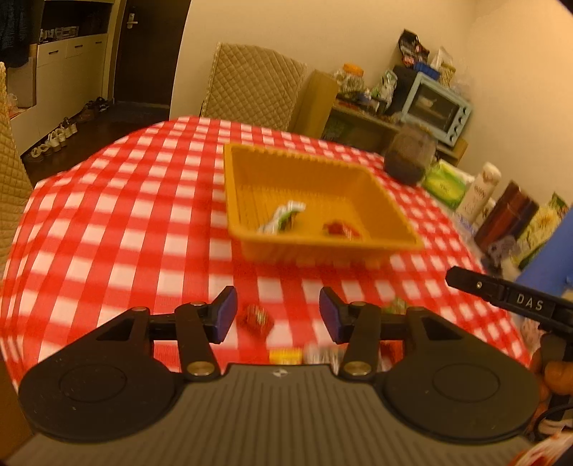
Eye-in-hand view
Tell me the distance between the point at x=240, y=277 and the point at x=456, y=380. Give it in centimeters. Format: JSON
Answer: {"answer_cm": 26.8}
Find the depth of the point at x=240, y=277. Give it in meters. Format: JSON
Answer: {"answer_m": 0.298}
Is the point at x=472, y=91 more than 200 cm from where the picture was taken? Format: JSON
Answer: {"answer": false}
